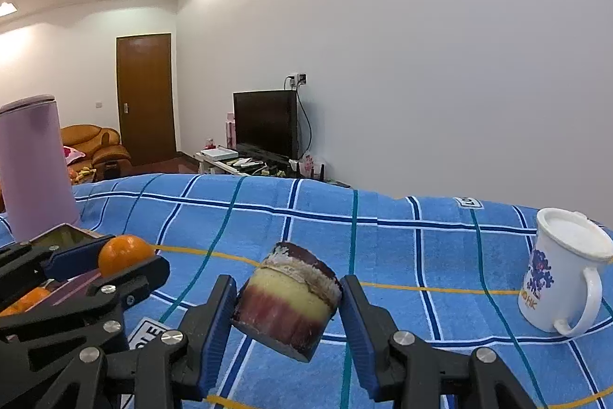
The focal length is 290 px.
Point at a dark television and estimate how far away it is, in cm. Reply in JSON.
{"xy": [264, 114], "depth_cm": 192.5}
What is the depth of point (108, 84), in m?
3.341
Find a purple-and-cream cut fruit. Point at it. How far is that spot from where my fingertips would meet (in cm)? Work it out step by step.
Where the fingertips would meet: at (288, 287), depth: about 12.9 cm
Purple-and-cream cut fruit: at (291, 296), depth: about 9.6 cm
Forward = object depth - fingertip depth = 9.6 - 12.9 = -3.3 cm
Right of the fingertips: about 0.1 cm
Down from the fingertips: about -0.6 cm
Total distance = sqrt(forward^2 + right^2 + down^2) = sqrt((-3.3)^2 + 0.1^2 + (-0.6)^2) = 3.4 cm
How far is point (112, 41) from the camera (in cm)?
314.1
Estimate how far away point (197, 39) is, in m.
2.991
